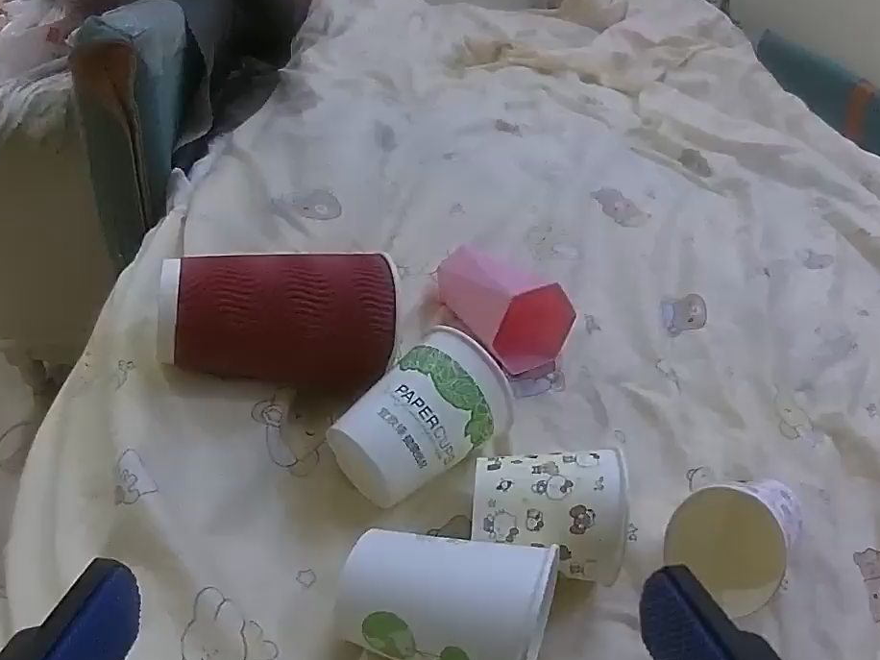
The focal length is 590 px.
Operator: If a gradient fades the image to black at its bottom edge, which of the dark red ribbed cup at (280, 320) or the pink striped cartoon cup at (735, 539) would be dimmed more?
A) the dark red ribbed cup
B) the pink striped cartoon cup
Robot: B
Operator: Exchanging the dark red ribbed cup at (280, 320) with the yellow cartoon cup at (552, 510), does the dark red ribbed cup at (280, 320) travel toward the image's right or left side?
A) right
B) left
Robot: A
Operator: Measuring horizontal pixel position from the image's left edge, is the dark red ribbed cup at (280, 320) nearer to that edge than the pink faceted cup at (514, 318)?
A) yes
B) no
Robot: A
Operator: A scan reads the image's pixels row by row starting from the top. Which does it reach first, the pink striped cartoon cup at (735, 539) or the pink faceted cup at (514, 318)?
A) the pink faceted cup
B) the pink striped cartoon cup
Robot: A
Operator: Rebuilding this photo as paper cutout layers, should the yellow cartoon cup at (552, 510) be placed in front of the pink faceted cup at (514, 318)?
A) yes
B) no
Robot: A
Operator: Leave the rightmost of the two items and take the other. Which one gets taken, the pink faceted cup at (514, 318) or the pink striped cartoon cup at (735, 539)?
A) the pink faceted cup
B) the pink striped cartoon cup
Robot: A
